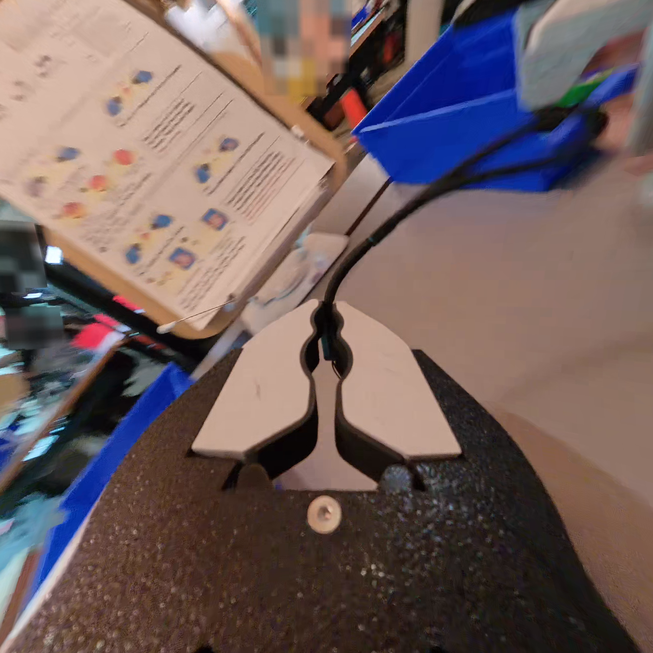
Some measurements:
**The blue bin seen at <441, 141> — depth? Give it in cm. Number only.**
29.4

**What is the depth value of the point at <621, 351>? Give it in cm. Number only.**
16.3

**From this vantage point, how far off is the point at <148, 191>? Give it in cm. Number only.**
33.2

